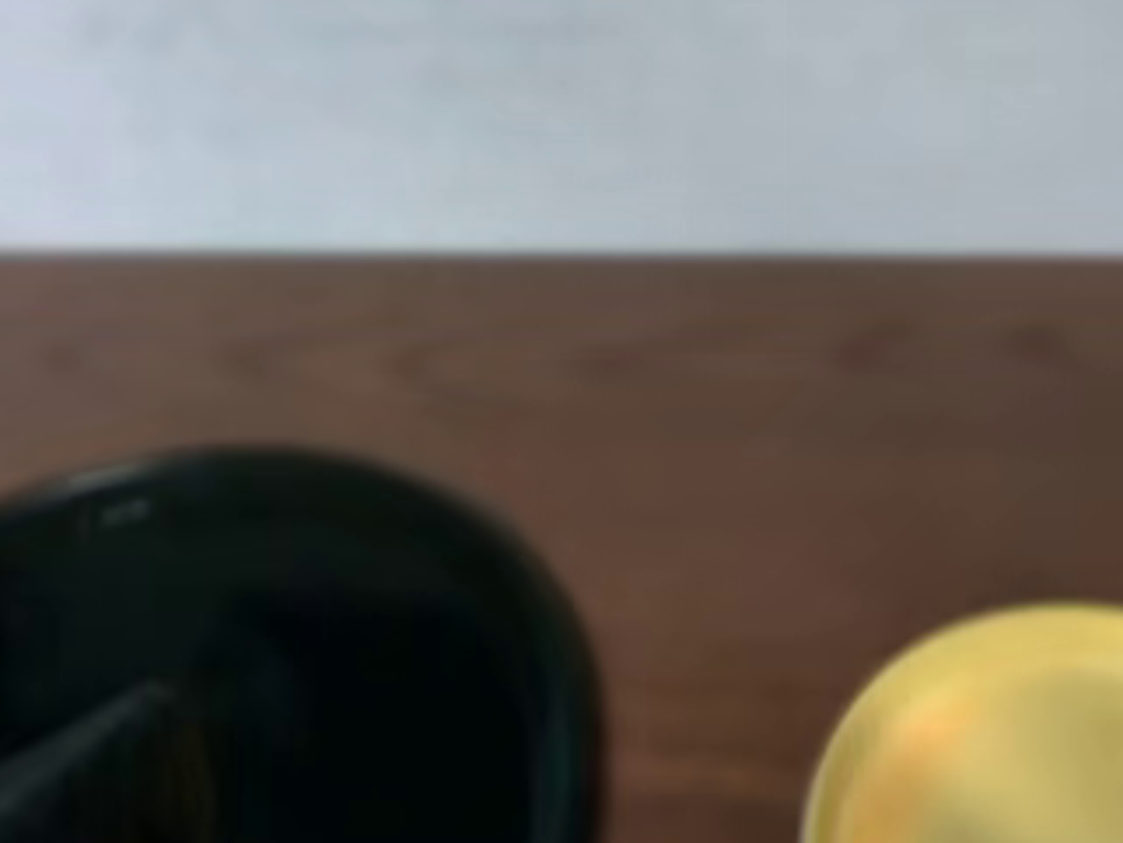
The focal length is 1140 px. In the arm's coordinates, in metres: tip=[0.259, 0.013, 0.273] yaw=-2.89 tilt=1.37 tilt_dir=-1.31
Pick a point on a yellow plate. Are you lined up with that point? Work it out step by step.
Yellow plate: at (1086, 809)
Where the gripper would land if it went straight down: below the picture
Gap right in the picture ~ 0.104 m
Gap up in the picture ~ 0.158 m
Picture right, in the arm's axes = (cos(yaw), sin(yaw)) = (cos(-2.89), sin(-2.89)) = (-0.969, -0.249)
Picture up, in the arm's axes = (-sin(yaw), cos(yaw)) = (0.249, -0.969)
Move = gap right * picture right + gap up * picture up = 0.104 * (-0.969, -0.249) + 0.158 * (0.249, -0.969) = (-0.061, -0.179) m
New position = tip + move = (0.259, 0.013) + (-0.061, -0.179) = (0.198, -0.166) m
Length of the move = sqrt((-0.061)**2 + (-0.179)**2) = 0.189 m
Lined up (within 0.02 m)? 0.189 >= 0.02, so no
